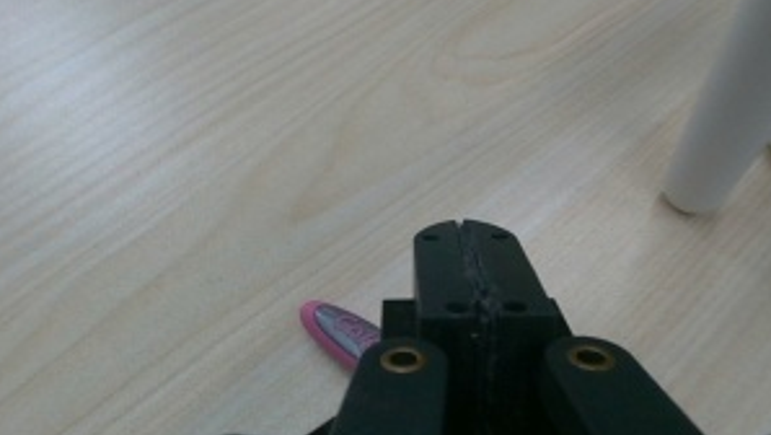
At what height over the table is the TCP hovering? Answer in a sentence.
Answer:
The drop is 1.5 inches.
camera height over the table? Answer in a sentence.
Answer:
It's 5.4 inches up.
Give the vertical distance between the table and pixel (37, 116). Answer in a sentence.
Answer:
Its height is 0.0 inches.
